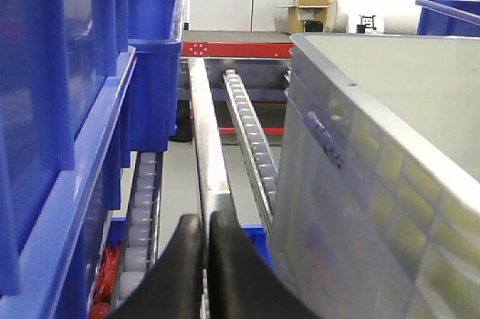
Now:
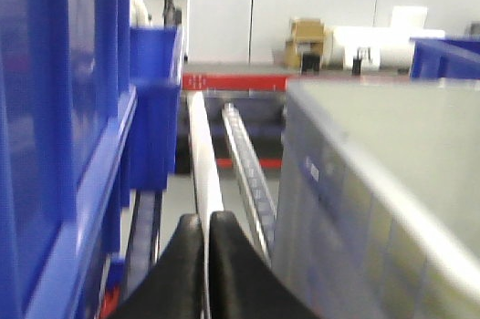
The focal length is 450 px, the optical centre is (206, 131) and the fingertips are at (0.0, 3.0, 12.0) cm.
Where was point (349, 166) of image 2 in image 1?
[356, 111]
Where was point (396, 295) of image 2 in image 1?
[405, 231]
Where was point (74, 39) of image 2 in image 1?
out of view
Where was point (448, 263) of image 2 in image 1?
[463, 194]
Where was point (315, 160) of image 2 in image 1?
[320, 113]
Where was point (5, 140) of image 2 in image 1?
out of view
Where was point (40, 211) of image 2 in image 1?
[38, 160]
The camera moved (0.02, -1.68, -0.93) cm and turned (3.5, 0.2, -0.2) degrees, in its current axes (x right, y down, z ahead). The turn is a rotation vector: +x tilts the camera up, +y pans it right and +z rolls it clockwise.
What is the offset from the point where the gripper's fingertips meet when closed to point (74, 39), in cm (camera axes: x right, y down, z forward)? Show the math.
Same point in image 1: out of view, so can't triangulate
Depth ~ 29.1 cm
Right of the camera = (x - centre x) * depth / focal length = (74 - 206) * 29.1 / 450 = -8.5 cm
Down from the camera = (y - centre y) * depth / focal length = (39 - 131) * 29.1 / 450 = -5.9 cm
Offset = (right, down, depth) - fingertips = (-8.5, -5.9, 29.1) - (0.0, 3.0, 12.0) = (-8.5, -8.9, 17.1) cm
Between the fingers? no
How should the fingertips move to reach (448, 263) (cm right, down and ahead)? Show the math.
Same point in image 1: (463, 194)
Lens distortion: small
Corrected for the turn = (463, 194) rotated by (-3.5, -0.2, 0.2) degrees = (463, 223)
Disparity in y = 223 - 263 = -40 px
Pixels from centre = 223 - 131 = 92 px
Depth = (focal length * move down - pixels from centre * move ahead) / disparity = (450 * (-1.68) - 92 * (-0.93)) / (-40) = (-756 - (-85.56)) / (-40) = -670.44 / (-40) = 16.8 cm
Right of the camera = (x - centre x) * depth / focal length = (448 - 206) * 16.8 / 450 = 9.0 cm
Down from the camera = (y - centre y) * depth / focal length = (263 - 131) * 16.8 / 450 = 4.9 cm
Offset = (right, down, depth) - fingertips = (9.0, 4.9, 16.8) - (0.0, 3.0, 12.0) = (9.0, 1.9, 4.8) cm
Between the fingers? no
